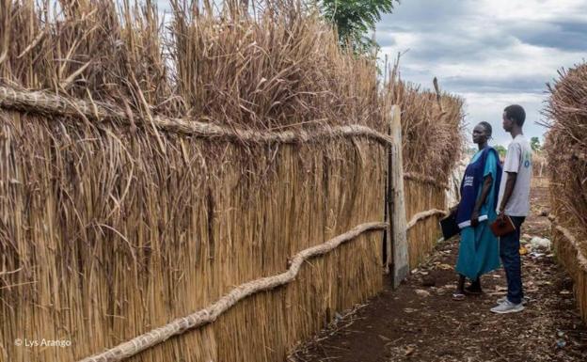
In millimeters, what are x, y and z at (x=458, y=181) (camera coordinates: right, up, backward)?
(3190, -18, -11797)

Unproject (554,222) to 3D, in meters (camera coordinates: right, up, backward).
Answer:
(3.21, -0.51, -7.52)

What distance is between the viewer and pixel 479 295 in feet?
20.4

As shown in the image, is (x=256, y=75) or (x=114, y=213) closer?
(x=114, y=213)

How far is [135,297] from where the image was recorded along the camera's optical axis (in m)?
2.89

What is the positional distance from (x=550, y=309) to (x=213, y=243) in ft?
11.4

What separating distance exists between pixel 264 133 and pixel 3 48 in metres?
1.90

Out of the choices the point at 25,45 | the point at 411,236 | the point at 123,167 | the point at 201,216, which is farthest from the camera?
the point at 411,236

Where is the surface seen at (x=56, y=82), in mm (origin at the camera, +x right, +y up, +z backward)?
(-938, 392, -2422)

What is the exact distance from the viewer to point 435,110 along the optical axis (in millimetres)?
8570

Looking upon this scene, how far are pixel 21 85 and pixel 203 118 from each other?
1.17 meters

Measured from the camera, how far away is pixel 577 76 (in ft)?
15.7

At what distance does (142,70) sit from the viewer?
2.88 m

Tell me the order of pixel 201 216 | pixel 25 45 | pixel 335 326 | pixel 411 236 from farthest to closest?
pixel 411 236, pixel 335 326, pixel 201 216, pixel 25 45

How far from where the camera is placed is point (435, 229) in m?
9.04

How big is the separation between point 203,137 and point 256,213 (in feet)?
2.49

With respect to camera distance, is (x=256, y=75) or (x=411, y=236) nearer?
(x=256, y=75)

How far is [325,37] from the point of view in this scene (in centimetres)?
479

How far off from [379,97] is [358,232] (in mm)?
1557

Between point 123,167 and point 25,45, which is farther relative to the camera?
point 123,167

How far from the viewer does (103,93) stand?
2684 millimetres

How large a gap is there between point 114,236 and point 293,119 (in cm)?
187

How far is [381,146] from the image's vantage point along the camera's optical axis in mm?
6293
